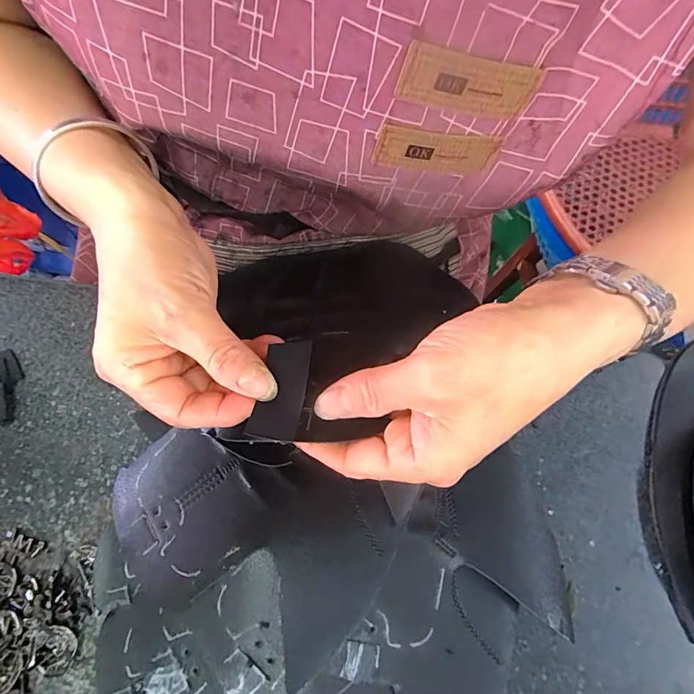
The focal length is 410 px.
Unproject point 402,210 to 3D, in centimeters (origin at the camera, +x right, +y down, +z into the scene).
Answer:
(2.9, -7.3, 23.3)

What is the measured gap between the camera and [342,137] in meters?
0.195

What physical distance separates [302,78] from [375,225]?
0.306 ft

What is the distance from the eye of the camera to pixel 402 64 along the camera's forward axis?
17.1 centimetres

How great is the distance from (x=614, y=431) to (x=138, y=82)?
0.315 meters

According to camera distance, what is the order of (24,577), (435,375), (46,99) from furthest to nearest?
(46,99) > (24,577) > (435,375)

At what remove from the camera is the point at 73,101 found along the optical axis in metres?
0.231

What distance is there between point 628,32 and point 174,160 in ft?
0.750

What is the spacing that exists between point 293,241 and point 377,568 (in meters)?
0.212

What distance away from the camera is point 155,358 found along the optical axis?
0.173 m

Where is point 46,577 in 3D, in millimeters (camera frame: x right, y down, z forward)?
(-154, 118, 192)

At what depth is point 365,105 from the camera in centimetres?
18.3

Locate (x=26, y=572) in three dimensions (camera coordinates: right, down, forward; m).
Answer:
(-0.165, 0.116, 0.193)

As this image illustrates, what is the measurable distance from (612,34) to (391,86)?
0.087m

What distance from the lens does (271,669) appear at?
176mm

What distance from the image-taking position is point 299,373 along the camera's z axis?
18.4cm

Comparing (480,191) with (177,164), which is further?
(177,164)

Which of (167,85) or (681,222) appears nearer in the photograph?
(167,85)

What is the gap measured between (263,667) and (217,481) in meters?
0.087

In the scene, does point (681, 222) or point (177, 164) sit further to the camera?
point (177, 164)

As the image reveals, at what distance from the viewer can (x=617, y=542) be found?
0.752ft

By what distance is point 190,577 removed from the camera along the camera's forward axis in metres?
0.173

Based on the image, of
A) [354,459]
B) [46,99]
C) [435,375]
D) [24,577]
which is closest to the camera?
[435,375]
